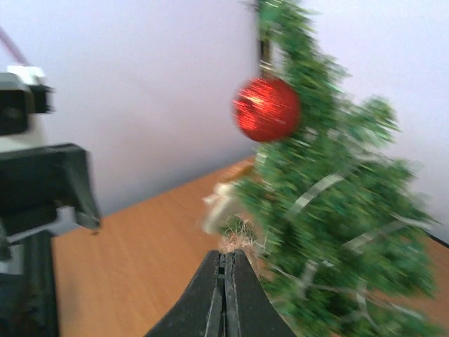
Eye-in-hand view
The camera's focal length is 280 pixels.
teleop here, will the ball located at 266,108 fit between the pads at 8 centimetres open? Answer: Yep
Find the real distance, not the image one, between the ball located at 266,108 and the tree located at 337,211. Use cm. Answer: 10.5 centimetres
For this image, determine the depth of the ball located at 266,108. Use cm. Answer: 18.7 centimetres
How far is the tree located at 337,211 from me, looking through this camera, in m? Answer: 0.222 metres
